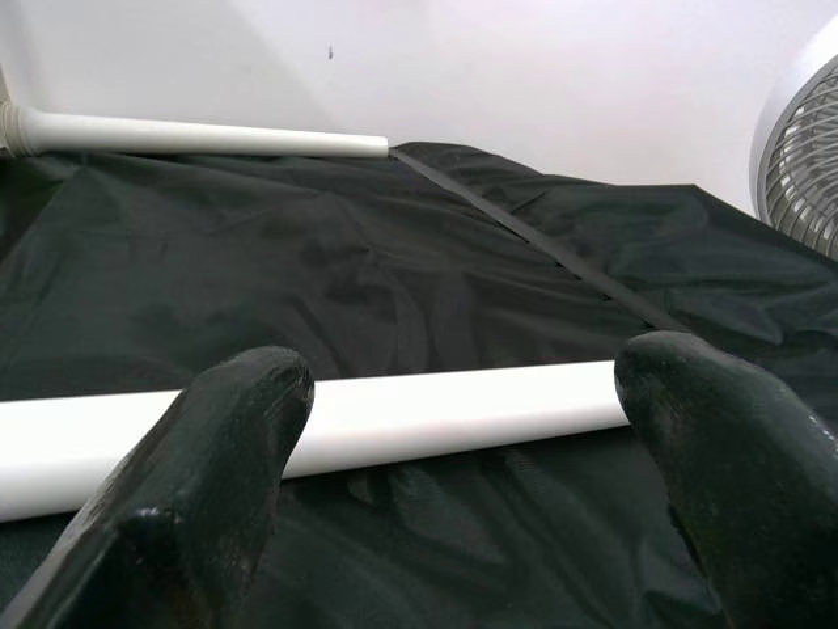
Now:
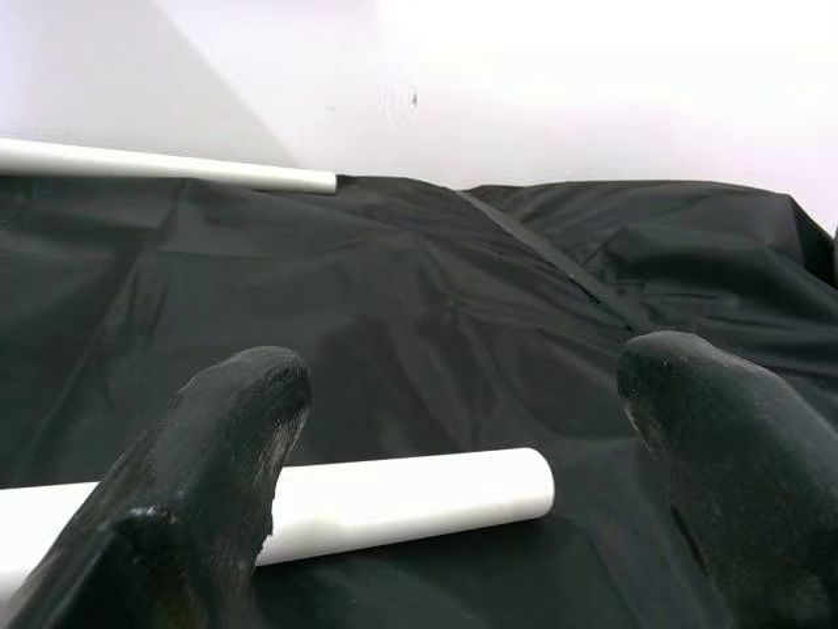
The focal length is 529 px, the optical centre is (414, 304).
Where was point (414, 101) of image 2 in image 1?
[330, 57]
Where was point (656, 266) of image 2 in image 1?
[580, 204]
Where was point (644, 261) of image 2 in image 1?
[569, 200]
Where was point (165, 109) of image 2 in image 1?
[53, 77]
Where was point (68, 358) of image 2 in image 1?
out of view
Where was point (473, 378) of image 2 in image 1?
[394, 324]
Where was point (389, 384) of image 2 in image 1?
[305, 338]
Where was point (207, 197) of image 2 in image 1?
[110, 169]
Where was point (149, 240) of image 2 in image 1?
[40, 215]
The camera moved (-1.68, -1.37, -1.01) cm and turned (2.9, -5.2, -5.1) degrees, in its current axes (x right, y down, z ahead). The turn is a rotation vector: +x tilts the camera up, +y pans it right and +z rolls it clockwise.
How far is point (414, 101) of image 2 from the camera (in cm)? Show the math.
In image 1: (330, 57)
Lens distortion: small
Corrected for the turn = (330, 57) rotated by (-2.9, 5.2, 5.1) degrees = (400, 87)
Disparity in x = 400 - 414 = -14 px
Pixels from centre = 400 - 414 = -14 px
Depth = (focal length × move right - pixels from centre × move ahead) / disparity = (529 × (-1.68) - (-14) × (-1.01)) / (-14) = (-888.72 - 14.14) / (-14) = -902.86 / (-14) = 64.5 cm
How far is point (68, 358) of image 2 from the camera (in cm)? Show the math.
In image 1: out of view, so can't triangulate
Depth by eye ≈ 23.4 cm
